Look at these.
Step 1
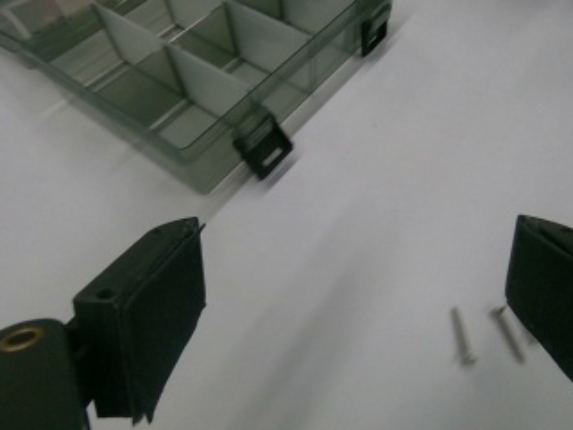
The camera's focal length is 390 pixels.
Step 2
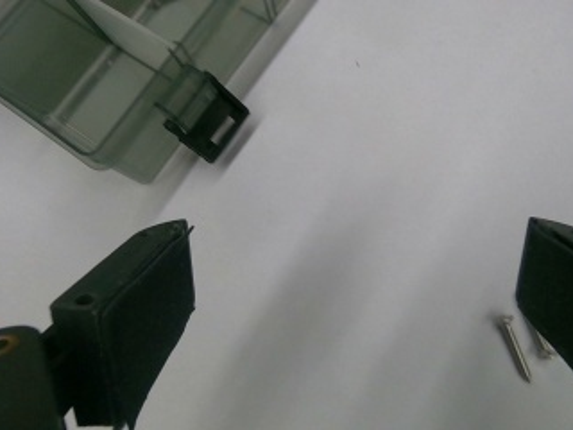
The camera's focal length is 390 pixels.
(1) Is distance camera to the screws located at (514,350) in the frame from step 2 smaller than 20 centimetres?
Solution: Yes.
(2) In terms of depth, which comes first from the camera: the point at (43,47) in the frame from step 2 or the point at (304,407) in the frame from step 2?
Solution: The point at (304,407) in the frame from step 2.
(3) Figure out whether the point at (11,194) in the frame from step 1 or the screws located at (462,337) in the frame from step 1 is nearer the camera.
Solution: The screws located at (462,337) in the frame from step 1.
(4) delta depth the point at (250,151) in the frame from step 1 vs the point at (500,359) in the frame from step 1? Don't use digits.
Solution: Four centimetres.
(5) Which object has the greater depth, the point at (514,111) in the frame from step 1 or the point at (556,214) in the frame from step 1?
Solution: The point at (514,111) in the frame from step 1.
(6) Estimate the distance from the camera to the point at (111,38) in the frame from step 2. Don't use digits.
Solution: Eighteen centimetres.
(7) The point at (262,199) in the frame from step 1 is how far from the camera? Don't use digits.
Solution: Twenty-one centimetres.
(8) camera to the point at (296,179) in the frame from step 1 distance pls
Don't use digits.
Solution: Twenty-one centimetres.
